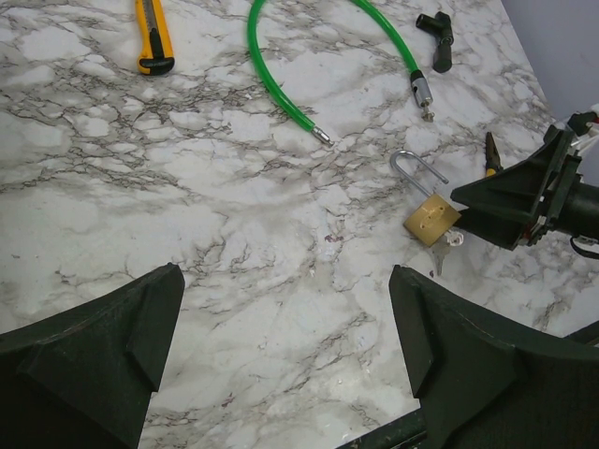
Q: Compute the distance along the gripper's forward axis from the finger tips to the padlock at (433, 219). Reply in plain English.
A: Moving straight along its axis, the tool tip reaches the level of the padlock at (433, 219) after 22.5 cm.
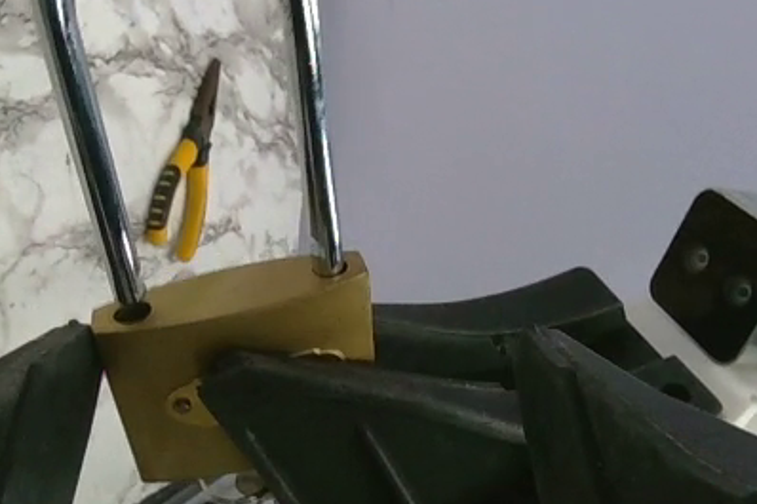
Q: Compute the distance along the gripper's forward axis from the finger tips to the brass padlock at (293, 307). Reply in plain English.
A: Moving straight along its axis, the tool tip reaches the level of the brass padlock at (293, 307) after 0.6 cm.
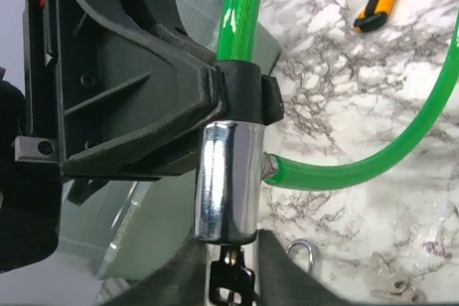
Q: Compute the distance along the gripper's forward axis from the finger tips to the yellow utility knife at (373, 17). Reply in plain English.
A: Moving straight along its axis, the tool tip reaches the level of the yellow utility knife at (373, 17) after 34.2 cm.
